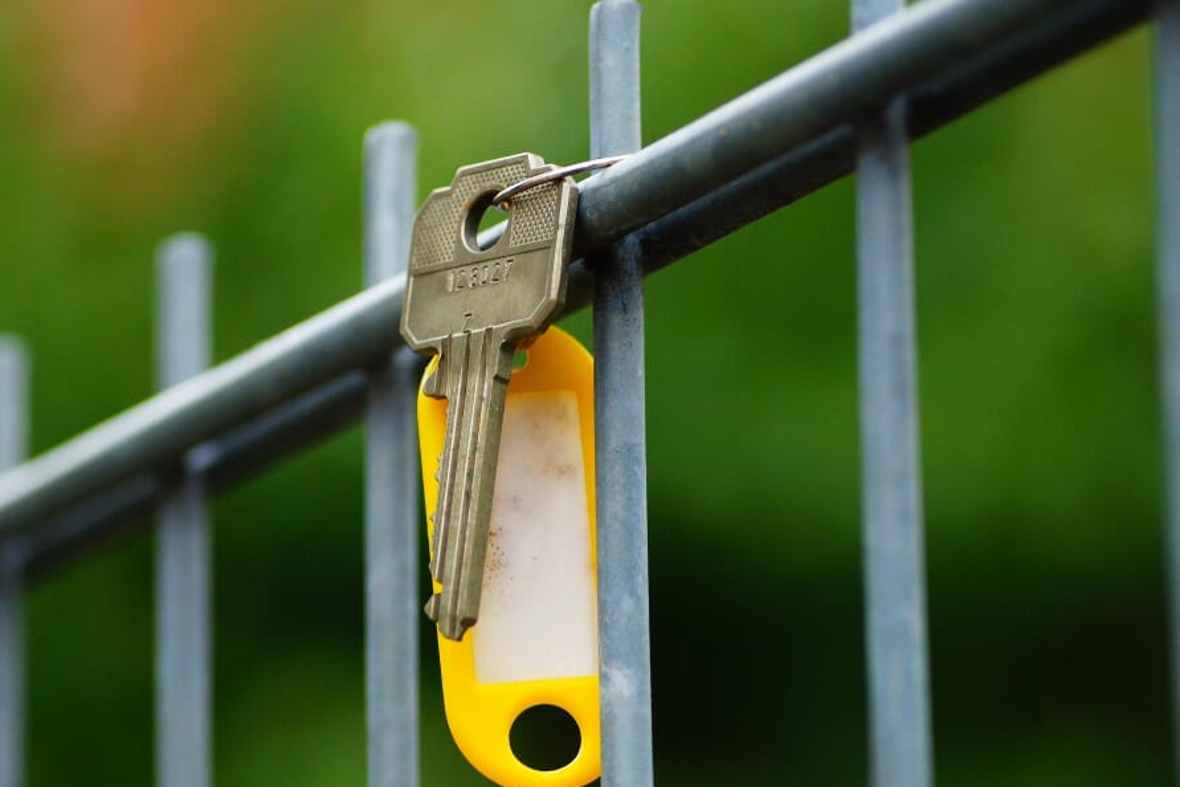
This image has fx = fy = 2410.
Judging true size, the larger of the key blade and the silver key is the silver key.
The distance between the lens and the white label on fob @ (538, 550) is 11.5 inches.
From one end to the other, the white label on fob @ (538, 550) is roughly 1.4 inches.
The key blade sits 10.9 inches from the camera.
